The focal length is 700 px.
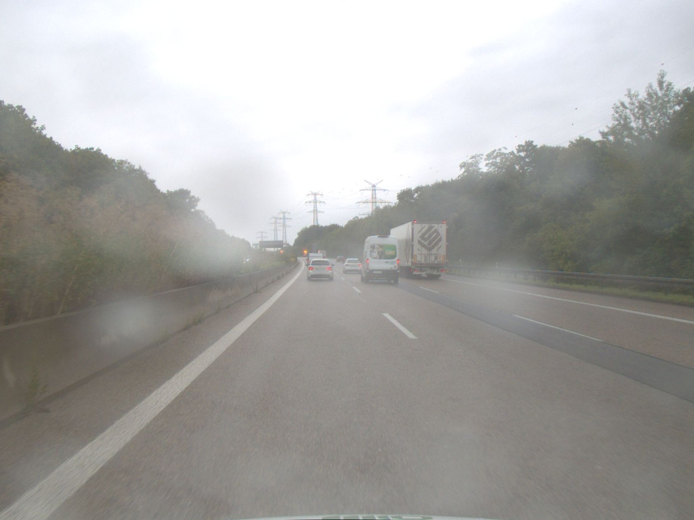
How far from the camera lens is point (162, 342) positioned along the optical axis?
480 inches

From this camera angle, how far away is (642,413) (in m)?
7.11

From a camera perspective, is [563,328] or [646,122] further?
[646,122]

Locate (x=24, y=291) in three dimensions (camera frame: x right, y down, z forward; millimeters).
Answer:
(-3749, 346, 8117)

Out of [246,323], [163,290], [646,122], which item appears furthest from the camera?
[646,122]

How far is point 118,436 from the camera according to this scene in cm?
604

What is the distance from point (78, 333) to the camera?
8.69 metres

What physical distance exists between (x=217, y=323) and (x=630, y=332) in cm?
908

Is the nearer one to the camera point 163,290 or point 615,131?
point 163,290

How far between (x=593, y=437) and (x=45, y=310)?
6079 mm

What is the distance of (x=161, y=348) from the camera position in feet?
38.8

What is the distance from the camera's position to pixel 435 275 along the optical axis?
161 ft

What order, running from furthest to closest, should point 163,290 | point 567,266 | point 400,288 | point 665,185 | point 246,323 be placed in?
point 400,288 → point 567,266 → point 665,185 → point 246,323 → point 163,290

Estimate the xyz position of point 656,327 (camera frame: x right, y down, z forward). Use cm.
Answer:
(709, 148, 1610)

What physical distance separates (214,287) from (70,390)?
12.0 meters

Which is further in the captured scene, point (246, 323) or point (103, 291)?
point (246, 323)

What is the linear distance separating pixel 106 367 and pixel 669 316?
1507 cm

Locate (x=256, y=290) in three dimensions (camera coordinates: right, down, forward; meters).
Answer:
(-3.94, 1.28, 30.32)

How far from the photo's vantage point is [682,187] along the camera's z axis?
31.8m

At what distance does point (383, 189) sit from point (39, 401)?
141 feet

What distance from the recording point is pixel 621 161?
34.5 meters

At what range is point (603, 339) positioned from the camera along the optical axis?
13649 mm

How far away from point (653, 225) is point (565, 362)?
2649 centimetres
